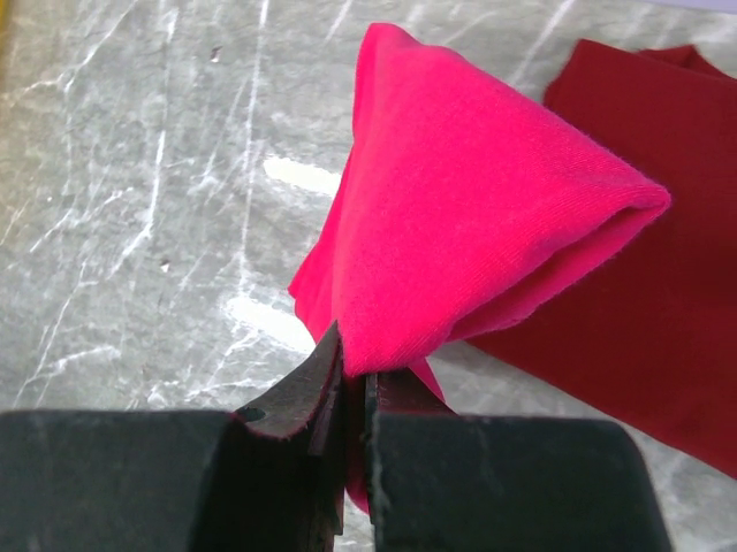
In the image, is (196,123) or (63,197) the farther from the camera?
(63,197)

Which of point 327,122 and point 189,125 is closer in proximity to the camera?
point 327,122

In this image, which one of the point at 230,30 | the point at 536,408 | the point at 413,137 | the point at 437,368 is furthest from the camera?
the point at 230,30

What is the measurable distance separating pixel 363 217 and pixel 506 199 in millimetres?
39

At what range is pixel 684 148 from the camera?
0.831 feet

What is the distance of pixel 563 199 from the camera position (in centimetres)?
11.2

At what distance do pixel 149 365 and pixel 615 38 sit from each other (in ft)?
1.55

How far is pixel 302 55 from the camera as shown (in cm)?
36.5

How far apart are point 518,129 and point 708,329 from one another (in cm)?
20.9

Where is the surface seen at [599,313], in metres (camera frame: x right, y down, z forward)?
(0.135, 0.024, 0.275)

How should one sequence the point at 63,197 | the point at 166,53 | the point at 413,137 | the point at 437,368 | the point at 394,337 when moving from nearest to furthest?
the point at 394,337, the point at 413,137, the point at 437,368, the point at 166,53, the point at 63,197

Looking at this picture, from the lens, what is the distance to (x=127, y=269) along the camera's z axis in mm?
446

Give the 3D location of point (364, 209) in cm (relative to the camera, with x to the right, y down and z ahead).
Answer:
(-0.4, -1.8, 12.8)

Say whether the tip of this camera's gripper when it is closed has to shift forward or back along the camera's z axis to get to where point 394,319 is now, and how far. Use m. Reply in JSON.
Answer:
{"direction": "back", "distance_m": 0.041}

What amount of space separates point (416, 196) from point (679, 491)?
292 millimetres

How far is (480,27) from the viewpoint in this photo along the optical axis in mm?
314

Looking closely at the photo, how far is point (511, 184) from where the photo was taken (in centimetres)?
11.8

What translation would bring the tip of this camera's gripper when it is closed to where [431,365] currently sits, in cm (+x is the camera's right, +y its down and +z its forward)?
(4.6, 5.0, 19.1)

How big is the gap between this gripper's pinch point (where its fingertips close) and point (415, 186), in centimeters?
5.2

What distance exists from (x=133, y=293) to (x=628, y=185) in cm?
45.3

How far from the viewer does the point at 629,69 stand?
0.26 metres

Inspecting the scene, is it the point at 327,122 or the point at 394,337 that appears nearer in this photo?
the point at 394,337

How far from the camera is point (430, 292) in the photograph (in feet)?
0.36

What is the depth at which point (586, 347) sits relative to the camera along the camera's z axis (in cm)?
27.9

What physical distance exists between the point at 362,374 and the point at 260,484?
5.7 centimetres

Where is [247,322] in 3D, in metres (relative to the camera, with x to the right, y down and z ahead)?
(-0.114, 0.043, 0.398)

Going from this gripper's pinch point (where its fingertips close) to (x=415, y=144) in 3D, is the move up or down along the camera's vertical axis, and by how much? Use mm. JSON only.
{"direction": "up", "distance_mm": 56}
